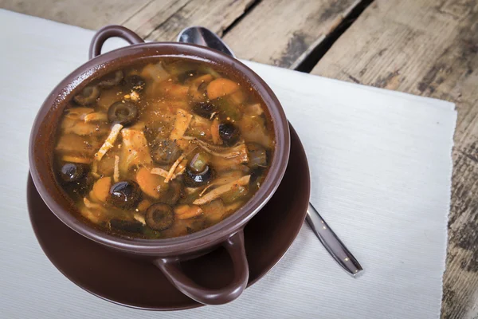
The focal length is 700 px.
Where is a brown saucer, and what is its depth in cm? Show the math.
Position in the image: (201, 269)
Edge pixels: (60, 269), (302, 222)
Size in the image = √((302 − 60)² + (269 − 222)²) = 247 px
True size ≈ 14.5 cm
Distance from the camera = focal length × true size / size in the image = 700 × 14.5 / 247 = 41.1 cm
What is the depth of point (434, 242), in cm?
45.7
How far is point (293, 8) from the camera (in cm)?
58.5
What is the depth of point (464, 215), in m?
0.485
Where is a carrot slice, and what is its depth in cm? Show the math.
Position in the image: (221, 88)
Edge pixels: (207, 91), (237, 84)
Size in the image = √((237 − 207)² + (91 − 84)²) = 31 px
True size ≈ 1.9 cm
Distance from the camera = focal length × true size / size in the image = 700 × 1.9 / 31 = 42.9 cm
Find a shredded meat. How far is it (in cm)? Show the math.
Position in the image: (222, 150)
Edge pixels: (182, 137), (246, 155)
Size in the image = √((246 − 182)² + (155 − 137)²) = 66 px
True size ≈ 3.9 cm
Distance from the camera = focal length × true size / size in the image = 700 × 3.9 / 66 = 41.4 cm
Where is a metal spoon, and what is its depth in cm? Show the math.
Position in the image: (311, 213)
Edge pixels: (193, 26), (354, 275)
Size in the image = √((354 − 193)² + (275 − 26)²) = 297 px
True size ≈ 19.0 cm
Distance from the camera = focal length × true size / size in the image = 700 × 19.0 / 297 = 44.8 cm
